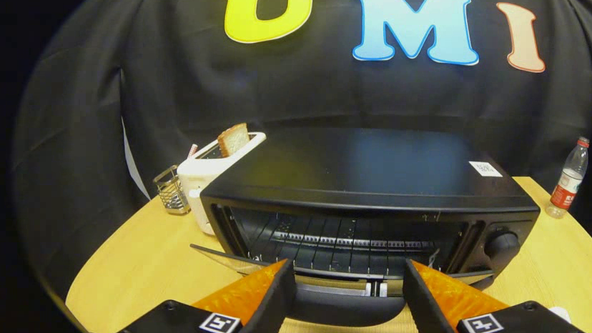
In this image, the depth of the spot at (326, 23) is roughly 48.3 cm.
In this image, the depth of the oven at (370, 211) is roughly 15.6 cm.
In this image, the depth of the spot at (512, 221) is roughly 11.9 cm.
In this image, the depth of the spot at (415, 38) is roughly 43.8 cm.
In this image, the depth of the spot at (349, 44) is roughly 49.4 cm.
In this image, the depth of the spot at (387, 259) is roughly 27.9 cm.
